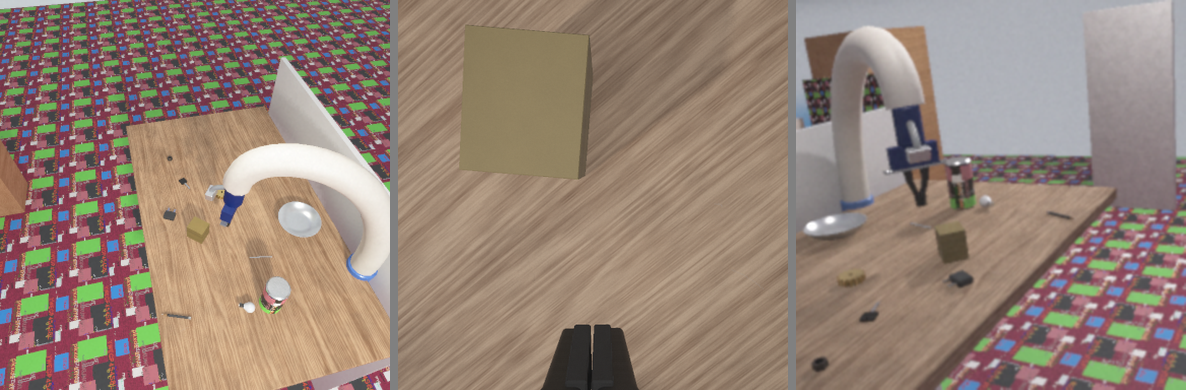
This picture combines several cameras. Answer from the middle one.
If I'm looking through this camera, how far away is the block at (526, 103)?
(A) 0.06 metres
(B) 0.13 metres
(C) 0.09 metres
(B)
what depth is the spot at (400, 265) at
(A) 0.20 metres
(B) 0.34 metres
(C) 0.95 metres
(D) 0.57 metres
(A)
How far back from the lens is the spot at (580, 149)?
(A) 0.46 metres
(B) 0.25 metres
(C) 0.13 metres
(C)
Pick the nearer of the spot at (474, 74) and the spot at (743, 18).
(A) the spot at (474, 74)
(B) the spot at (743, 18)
(A)
